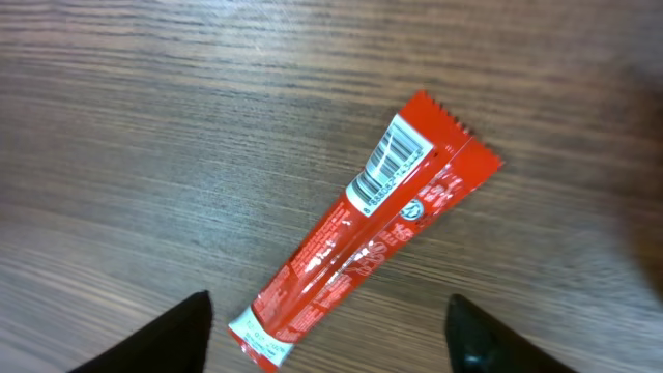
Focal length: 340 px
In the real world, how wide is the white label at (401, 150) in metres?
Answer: 0.014
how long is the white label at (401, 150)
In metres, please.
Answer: 0.034
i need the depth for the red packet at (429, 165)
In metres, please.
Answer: 0.110
